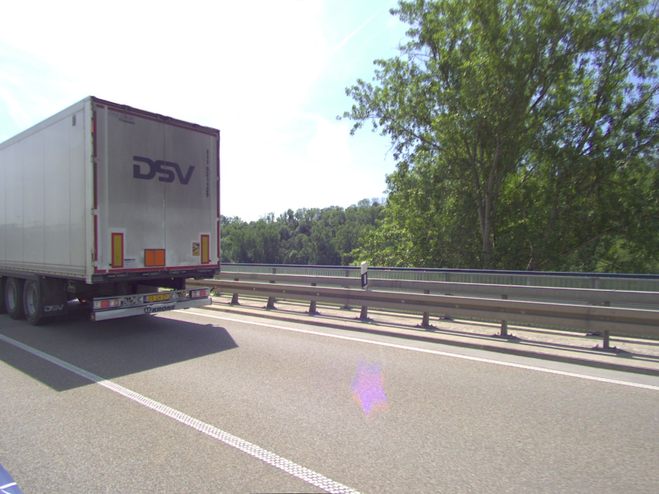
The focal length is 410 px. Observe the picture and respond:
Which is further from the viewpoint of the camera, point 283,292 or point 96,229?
point 283,292

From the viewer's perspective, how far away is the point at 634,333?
657 centimetres

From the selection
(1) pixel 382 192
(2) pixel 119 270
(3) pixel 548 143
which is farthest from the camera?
(1) pixel 382 192

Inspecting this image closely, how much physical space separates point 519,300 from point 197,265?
4905mm

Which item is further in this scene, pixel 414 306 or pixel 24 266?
pixel 24 266

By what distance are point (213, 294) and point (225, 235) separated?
1.00 meters

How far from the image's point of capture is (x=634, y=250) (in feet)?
57.0

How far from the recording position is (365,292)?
8.06m

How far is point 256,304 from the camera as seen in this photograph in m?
10.7

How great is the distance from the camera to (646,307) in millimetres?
5543

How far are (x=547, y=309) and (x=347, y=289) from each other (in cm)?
347

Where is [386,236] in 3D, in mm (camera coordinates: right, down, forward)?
(3194, -595, 23558)

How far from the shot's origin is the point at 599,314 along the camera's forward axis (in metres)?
5.88

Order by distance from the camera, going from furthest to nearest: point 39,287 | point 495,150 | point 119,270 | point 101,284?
point 495,150
point 39,287
point 101,284
point 119,270

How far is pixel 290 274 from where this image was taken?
9519mm

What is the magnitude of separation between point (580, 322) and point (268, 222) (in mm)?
5109

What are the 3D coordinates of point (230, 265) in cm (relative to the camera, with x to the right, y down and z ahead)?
(-168, 30, 684)

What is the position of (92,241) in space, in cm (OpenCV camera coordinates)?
(-368, -8, 614)

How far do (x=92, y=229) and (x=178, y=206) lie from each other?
1502 millimetres

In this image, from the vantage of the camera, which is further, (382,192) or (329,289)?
(382,192)

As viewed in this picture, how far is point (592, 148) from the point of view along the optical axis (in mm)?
16967

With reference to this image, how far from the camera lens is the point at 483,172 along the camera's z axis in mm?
24522

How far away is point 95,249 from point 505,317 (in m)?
6.51
